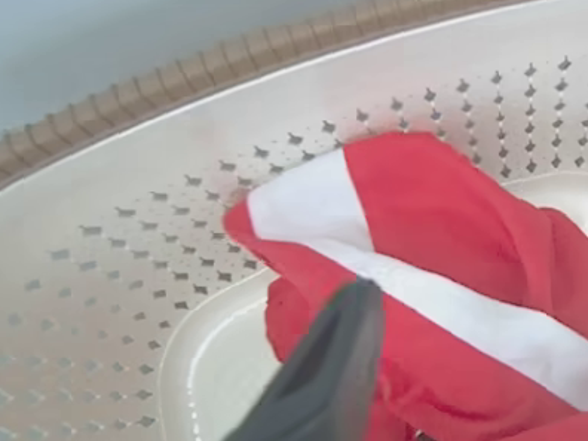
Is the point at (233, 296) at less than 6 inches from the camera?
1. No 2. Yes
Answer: 1
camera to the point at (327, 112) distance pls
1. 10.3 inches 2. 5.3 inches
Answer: 1
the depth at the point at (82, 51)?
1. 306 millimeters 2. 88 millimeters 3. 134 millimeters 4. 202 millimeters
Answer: 1
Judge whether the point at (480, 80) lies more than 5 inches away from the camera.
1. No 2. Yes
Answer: 2
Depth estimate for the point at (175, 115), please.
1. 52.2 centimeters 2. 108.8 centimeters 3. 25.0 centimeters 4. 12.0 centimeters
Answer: 3
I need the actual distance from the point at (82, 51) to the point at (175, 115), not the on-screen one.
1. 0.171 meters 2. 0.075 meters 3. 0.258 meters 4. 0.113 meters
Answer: 2
